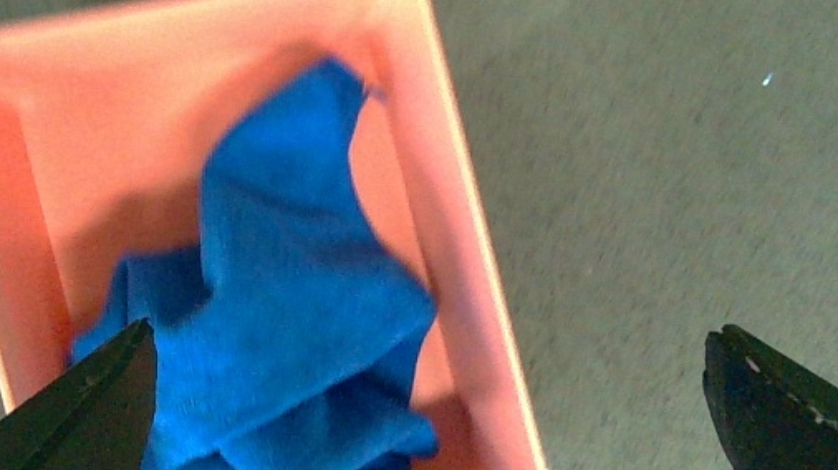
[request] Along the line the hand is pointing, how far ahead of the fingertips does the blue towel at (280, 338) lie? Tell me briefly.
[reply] Roughly 14.8 cm ahead of the tips.
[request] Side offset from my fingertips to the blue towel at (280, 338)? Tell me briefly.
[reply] Something like 4.7 cm to the left.
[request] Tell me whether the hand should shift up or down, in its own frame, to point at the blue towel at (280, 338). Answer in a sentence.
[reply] It's down in the gripper's frame.
